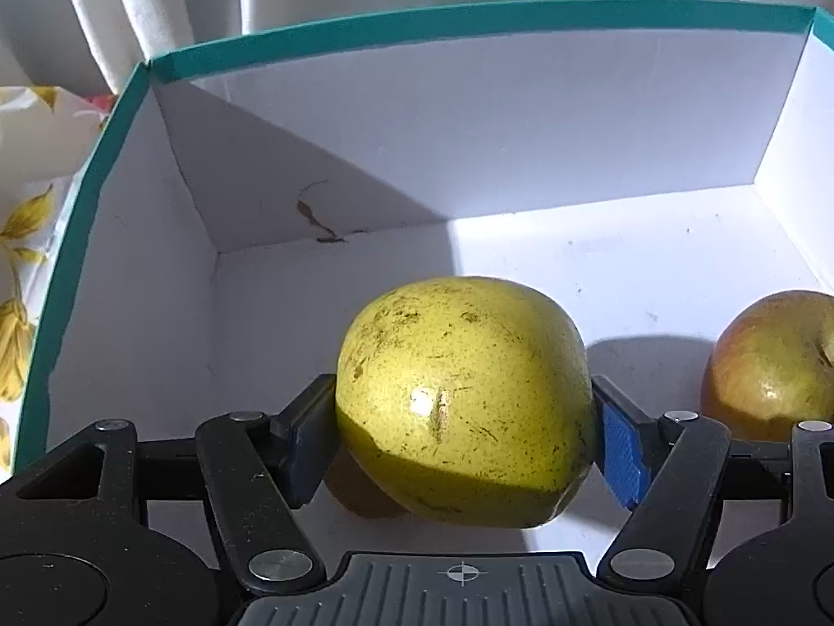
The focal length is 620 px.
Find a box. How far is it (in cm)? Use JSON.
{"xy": [662, 165], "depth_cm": 28.3}
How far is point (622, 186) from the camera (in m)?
0.290
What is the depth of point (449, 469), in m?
0.110
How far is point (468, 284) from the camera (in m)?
0.132
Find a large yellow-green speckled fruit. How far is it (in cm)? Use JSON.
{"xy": [465, 413], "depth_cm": 11.0}
